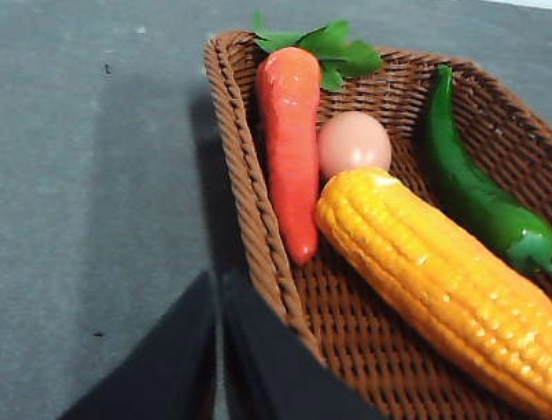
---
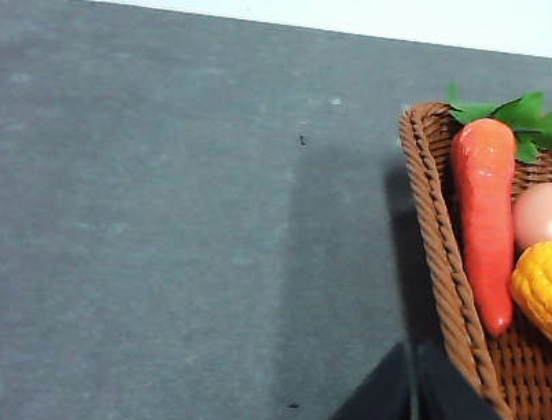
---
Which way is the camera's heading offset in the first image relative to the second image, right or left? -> right
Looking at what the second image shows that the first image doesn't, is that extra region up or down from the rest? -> up
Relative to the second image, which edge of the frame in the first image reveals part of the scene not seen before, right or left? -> right
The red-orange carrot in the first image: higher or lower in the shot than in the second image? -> higher
